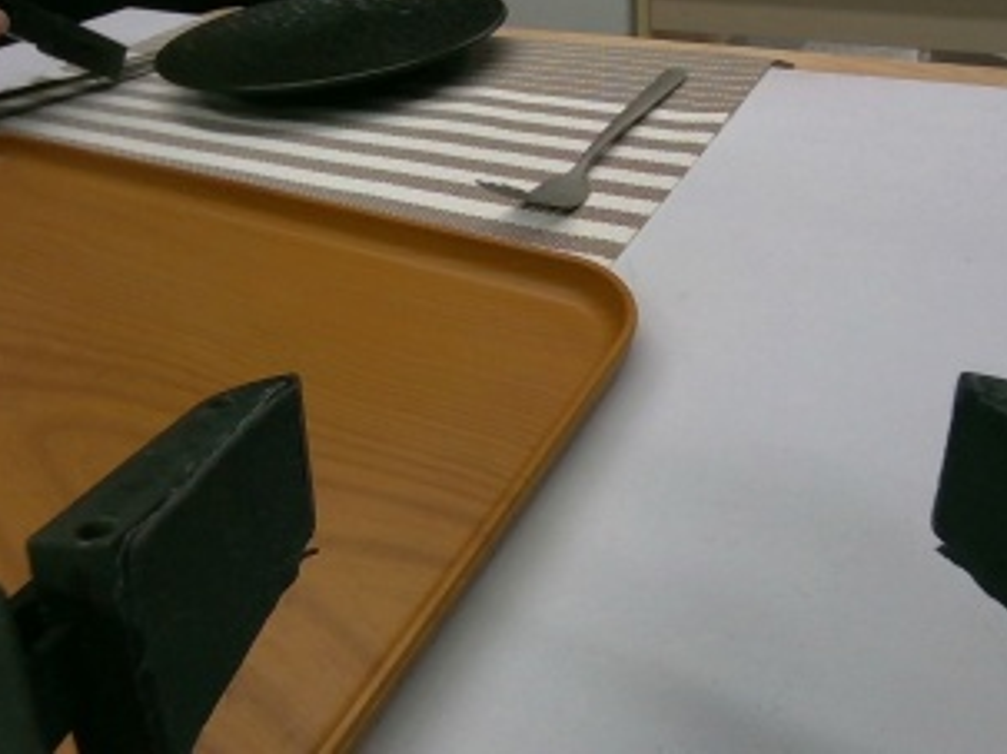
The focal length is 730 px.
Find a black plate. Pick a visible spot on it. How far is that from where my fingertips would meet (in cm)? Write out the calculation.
Where the fingertips would meet: pixel (617, 396), depth: about 11.2 cm
Black plate: pixel (320, 41), depth: about 46.4 cm
Forward = object depth - fingertip depth = 46.4 - 11.2 = 35.2 cm
Right of the fingertips: about -16.3 cm
Down from the fingertips: about -20.8 cm
Straight-line distance = sqrt(forward^2 + right^2 + down^2) = sqrt(35.2^2 + (-16.3)^2 + (-20.8)^2) = 44.0 cm
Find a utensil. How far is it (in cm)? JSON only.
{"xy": [563, 190], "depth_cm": 29.5}
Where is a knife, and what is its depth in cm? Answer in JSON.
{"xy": [41, 28], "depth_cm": 38.9}
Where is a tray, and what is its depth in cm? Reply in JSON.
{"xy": [88, 283], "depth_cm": 25.8}
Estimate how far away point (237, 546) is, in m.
0.075
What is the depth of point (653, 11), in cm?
143.8
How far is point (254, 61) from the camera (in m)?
0.438
